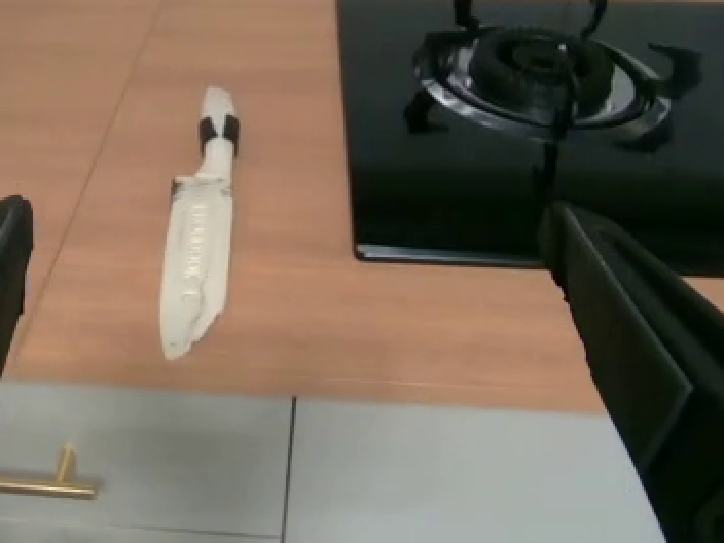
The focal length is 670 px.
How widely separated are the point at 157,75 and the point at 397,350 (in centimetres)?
31.1

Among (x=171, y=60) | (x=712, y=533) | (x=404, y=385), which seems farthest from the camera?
(x=171, y=60)

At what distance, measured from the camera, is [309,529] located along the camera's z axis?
21.66 inches

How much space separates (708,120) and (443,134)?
0.203 m

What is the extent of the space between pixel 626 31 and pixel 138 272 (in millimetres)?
485

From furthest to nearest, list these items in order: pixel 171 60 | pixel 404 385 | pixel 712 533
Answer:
1. pixel 171 60
2. pixel 404 385
3. pixel 712 533

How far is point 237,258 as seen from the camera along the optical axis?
1.287 ft

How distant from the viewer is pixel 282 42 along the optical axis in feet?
1.871

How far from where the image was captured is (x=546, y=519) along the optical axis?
0.525 m

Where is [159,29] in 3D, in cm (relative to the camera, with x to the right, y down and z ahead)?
(-18.0, -21.7, 57.1)

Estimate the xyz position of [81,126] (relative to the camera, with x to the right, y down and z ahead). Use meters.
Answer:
(-0.206, -0.107, 0.465)

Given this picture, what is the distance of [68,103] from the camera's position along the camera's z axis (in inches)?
18.97

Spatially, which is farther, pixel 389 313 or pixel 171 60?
pixel 171 60

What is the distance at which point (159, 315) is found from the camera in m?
0.355

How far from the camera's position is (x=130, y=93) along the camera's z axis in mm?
500

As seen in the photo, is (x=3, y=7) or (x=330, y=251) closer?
(x=330, y=251)

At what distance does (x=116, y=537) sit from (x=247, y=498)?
0.529ft

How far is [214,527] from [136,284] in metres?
0.277

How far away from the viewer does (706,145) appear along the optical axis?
52.0cm

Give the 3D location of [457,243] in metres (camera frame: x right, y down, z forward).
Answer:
(0.055, -0.017, 0.421)

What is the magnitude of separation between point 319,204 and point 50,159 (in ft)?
0.624

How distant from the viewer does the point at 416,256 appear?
410 millimetres
